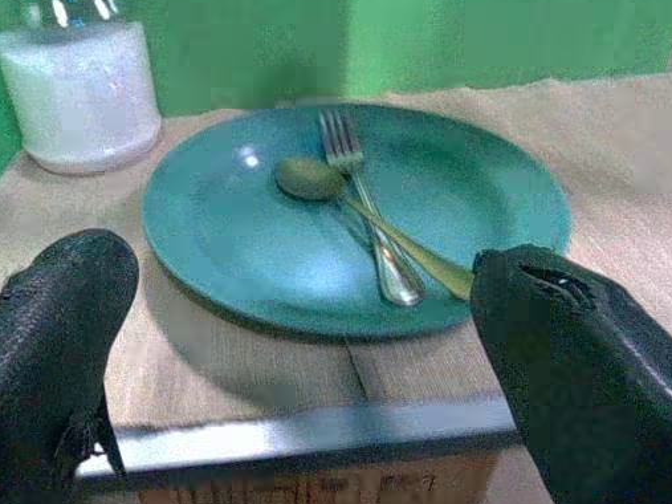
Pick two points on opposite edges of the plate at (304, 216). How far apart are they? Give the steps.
True span ≈ 21.5 cm
Edges: (142, 205), (568, 235)
Span in the image = √((568 − 142)² + (235 − 205)²) = 427 px
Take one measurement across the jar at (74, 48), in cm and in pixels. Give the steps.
True span ≈ 9.7 cm
Edges: (1, 64), (143, 34)
Span in the image = √((143 − 1)² + (64 − 34)²) = 145 px
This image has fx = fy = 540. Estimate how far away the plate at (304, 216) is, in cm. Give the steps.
Distance = focal length × true span / span in the image = 540 × 21.5 / 427 = 27.2 cm
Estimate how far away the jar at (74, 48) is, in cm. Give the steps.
Distance = focal length × true span / span in the image = 540 × 9.7 / 145 = 36.1 cm
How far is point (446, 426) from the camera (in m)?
0.21
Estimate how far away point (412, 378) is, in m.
0.23
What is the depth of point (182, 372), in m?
0.24
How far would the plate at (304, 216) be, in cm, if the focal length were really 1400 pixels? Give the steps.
Distance = focal length × true span / span in the image = 1400 × 21.5 / 427 = 70.5 cm
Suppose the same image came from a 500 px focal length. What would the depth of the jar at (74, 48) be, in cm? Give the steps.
Distance = focal length × true span / span in the image = 500 × 9.7 / 145 = 33.4 cm
